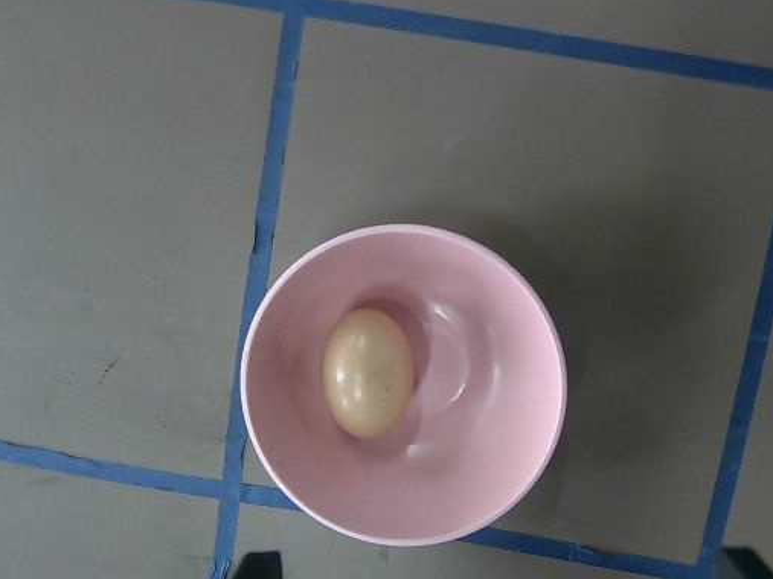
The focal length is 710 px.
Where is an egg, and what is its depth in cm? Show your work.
Position in the image: (368, 364)
Edge pixels: (367, 308), (367, 438)
Size in the image = 438 - 308 = 130 px
Physical size ~ 5.9 cm
Depth = focal length * physical size / size in the image = 710 * 5.9 / 130 = 32.2 cm
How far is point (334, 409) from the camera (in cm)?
32.3
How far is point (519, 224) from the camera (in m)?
0.335
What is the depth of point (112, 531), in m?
0.366
